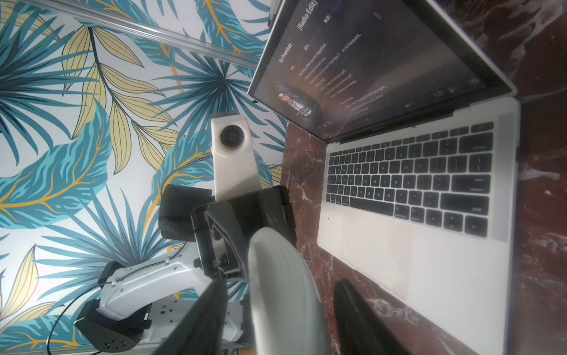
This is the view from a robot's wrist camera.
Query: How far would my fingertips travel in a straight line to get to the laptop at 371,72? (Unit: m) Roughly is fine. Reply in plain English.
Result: The gap from the gripper tips to the laptop at 371,72 is around 0.22 m.
